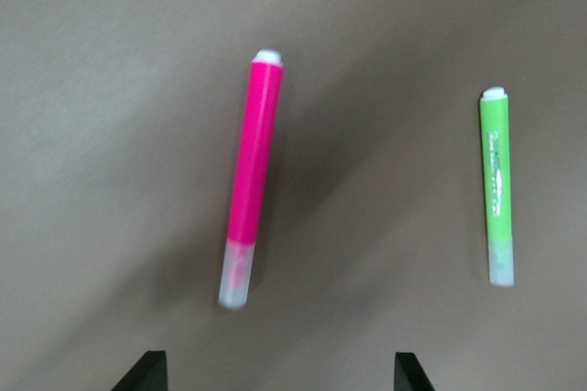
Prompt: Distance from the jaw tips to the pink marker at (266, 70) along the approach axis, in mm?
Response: Approximately 37mm

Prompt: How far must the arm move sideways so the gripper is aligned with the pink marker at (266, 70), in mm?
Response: Left: 9mm

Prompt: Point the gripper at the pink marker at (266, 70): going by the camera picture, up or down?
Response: Up

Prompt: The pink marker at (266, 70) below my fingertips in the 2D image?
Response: No

